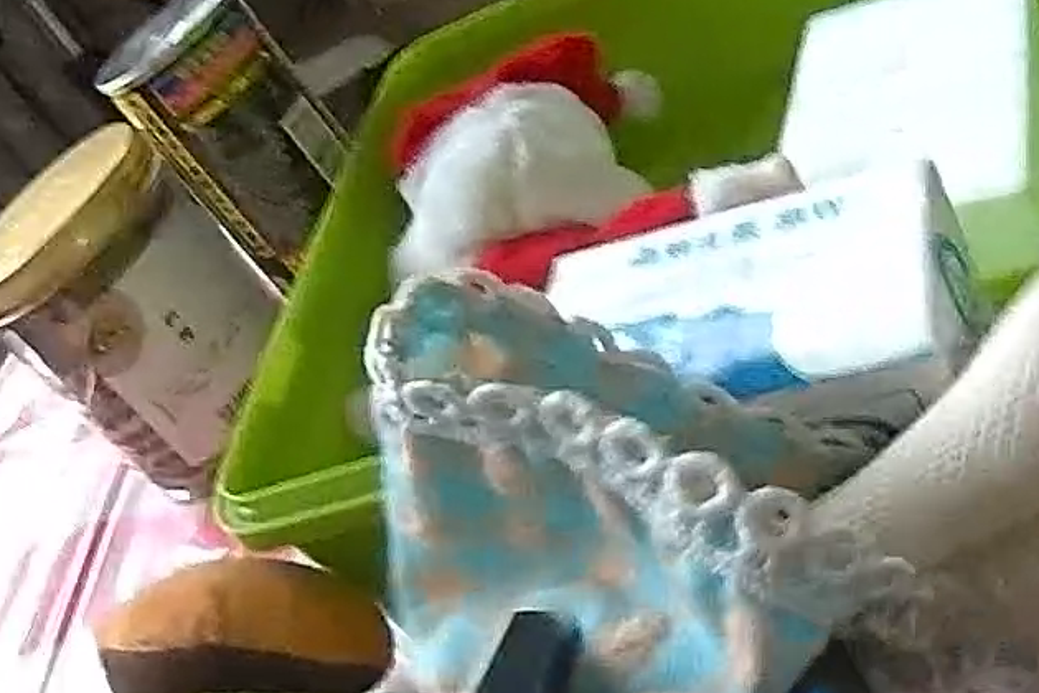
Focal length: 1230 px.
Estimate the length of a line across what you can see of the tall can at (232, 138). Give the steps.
Actual span ≈ 4.8 cm
Endpoints: (184, 183), (297, 81)
Span in pixels = √((297 - 184)² + (183 - 81)²) = 152 px
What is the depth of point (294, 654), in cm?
24.4
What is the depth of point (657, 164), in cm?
40.8
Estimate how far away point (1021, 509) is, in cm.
14.0
